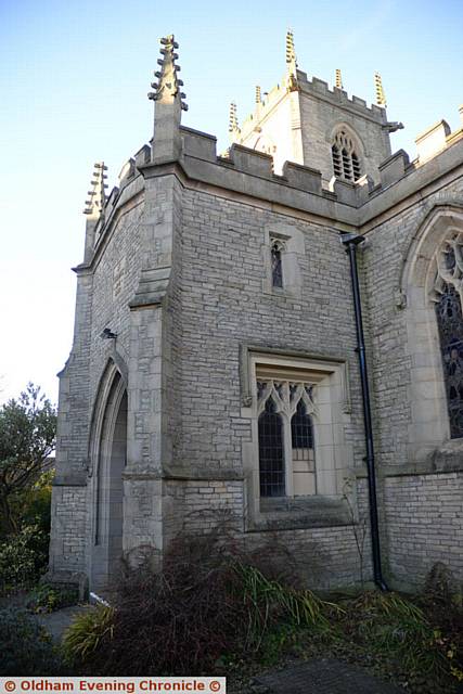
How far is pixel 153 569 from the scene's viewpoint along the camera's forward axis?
613 cm

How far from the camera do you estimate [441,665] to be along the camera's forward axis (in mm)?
4984

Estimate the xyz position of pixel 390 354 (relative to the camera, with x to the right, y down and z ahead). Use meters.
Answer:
(2.91, 0.13, 9.20)

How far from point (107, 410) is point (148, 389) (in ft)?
11.2

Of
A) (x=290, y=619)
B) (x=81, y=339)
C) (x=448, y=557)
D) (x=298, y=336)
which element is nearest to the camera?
(x=290, y=619)

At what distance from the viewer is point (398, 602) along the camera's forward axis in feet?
21.7

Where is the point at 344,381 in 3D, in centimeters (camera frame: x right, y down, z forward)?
(205, 62, 916)

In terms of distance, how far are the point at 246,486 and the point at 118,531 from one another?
3.31m

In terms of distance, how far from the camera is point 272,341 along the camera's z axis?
869cm

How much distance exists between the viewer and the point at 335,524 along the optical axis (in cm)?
834

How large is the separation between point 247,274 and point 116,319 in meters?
2.81

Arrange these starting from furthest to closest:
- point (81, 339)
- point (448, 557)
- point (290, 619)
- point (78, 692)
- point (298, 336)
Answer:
point (81, 339), point (298, 336), point (448, 557), point (290, 619), point (78, 692)

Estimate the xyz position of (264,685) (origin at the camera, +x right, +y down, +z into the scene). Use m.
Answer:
(0.31, 3.28, 4.88)

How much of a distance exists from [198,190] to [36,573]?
908cm

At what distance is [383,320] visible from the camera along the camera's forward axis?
9.50 m

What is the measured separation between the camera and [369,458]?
29.4ft

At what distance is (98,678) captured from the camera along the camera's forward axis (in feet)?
15.9

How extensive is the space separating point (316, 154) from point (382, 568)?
12.6 m

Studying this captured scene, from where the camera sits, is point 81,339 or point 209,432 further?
point 81,339

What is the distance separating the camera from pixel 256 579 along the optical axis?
20.4ft

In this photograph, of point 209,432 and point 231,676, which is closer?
point 231,676

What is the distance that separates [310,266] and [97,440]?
5.45m
